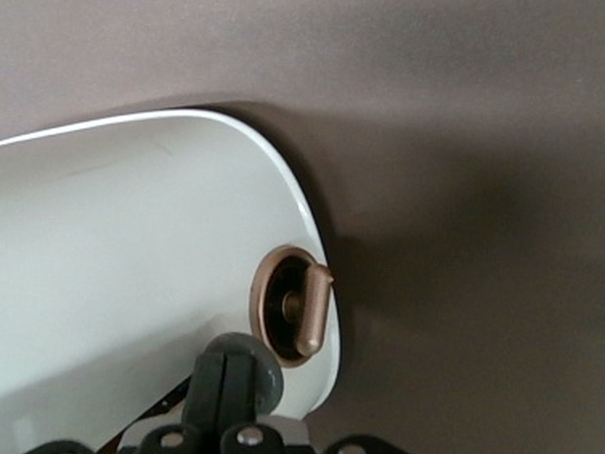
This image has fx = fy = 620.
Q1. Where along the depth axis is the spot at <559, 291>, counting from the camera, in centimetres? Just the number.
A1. 20.2

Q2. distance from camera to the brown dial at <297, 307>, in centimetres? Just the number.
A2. 20.6

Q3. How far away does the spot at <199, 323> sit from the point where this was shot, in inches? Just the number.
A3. 6.9

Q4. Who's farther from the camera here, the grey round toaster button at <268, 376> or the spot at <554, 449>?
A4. spot at <554, 449>

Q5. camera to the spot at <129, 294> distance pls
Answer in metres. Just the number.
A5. 0.160

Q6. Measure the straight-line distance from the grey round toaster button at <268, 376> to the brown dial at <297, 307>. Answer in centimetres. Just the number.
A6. 4.8

